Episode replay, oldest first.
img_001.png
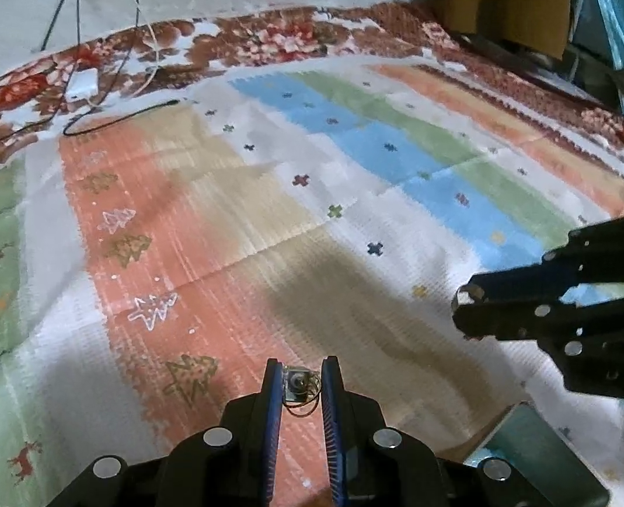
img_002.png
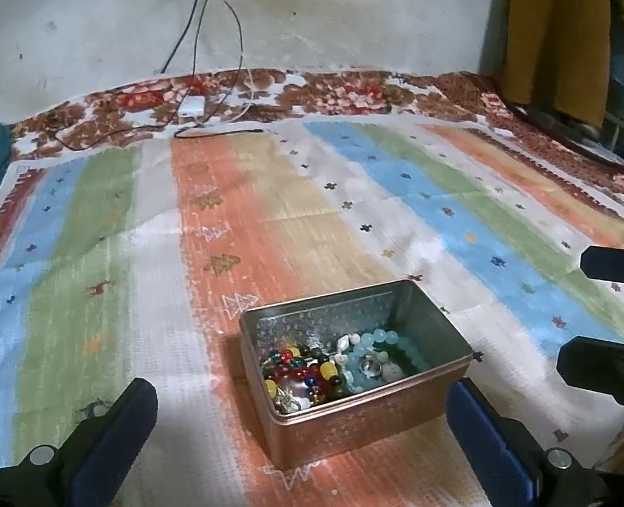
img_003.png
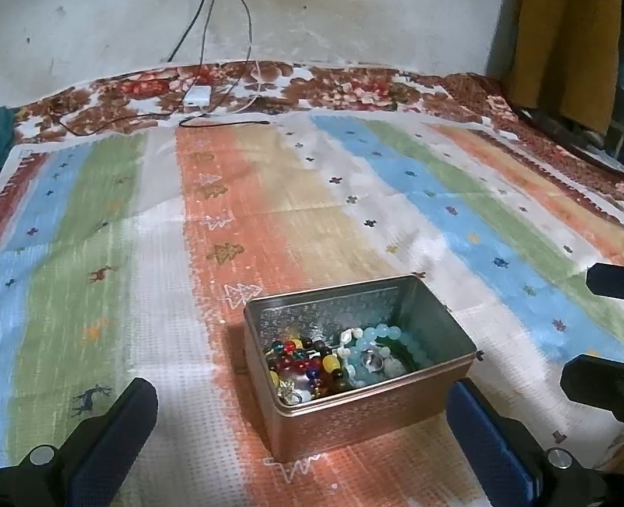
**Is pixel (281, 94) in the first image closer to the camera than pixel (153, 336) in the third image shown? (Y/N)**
N.

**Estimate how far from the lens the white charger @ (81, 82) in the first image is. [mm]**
567

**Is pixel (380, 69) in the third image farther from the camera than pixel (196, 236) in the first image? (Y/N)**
Y.

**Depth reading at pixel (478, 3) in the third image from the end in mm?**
914

